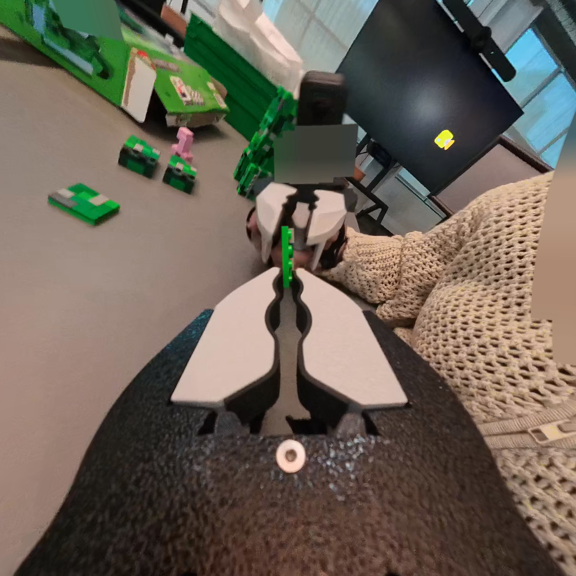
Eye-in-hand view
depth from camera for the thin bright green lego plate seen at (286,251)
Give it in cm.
Approximately 12.6 cm.

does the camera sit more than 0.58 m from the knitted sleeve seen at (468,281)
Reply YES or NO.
NO.

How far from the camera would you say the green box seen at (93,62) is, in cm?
Approximately 30.4 cm.

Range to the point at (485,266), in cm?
Approximately 22.9 cm.

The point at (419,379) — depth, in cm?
Approximately 6.9 cm.

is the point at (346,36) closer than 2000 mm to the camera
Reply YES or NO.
NO.

